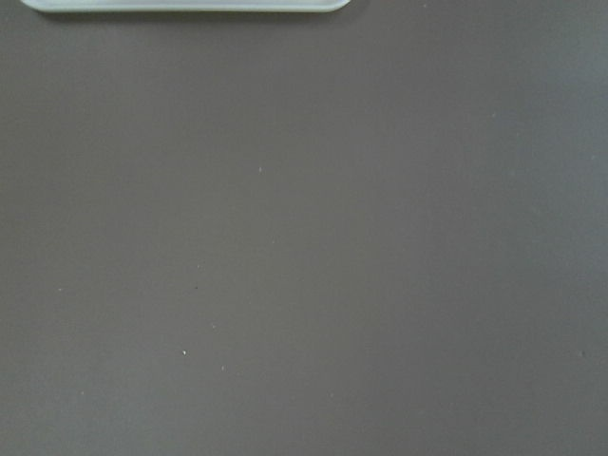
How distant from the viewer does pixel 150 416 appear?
1.311 ft

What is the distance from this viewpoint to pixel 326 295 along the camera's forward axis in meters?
0.392

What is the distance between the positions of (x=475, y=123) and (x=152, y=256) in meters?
0.306

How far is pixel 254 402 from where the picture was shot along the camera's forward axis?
0.398m

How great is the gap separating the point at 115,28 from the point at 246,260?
23.1cm

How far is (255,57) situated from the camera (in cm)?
38.2

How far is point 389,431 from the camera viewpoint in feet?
1.302

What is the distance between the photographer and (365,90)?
382 mm

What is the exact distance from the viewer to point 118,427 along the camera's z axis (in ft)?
1.314

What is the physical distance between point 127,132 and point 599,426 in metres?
0.495

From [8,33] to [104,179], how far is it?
15.2cm

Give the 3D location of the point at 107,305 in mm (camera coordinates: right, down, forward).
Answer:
(-176, 67, 395)

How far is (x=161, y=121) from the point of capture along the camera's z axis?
1.267 ft

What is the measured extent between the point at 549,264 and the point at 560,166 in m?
0.086

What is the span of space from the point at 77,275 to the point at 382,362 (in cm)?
28.3

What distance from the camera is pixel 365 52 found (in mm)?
381

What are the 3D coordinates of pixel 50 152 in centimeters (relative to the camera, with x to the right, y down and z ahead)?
(-22.4, -6.9, 38.9)

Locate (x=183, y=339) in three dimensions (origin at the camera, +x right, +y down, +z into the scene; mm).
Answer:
(-108, 98, 396)
